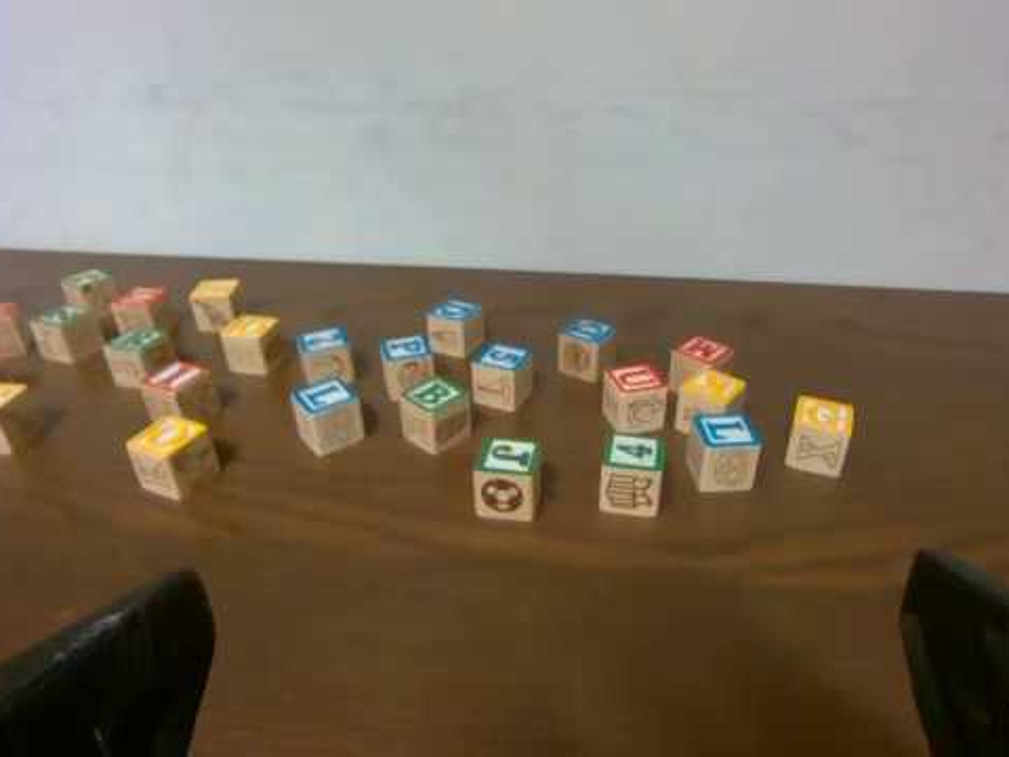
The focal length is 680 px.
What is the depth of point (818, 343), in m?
0.51
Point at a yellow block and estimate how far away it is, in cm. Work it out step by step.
Position in the image: (827, 413)
Opposite edges: (797, 410), (851, 420)
Apparent span = √((851 − 797)² + (420 − 410)²) = 55 px
True span ≈ 2.8 cm
Distance from the camera = focal length × true span / apparent span = 680 × 2.8 / 55 = 34.6 cm
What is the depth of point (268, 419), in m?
0.42
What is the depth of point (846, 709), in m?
0.26
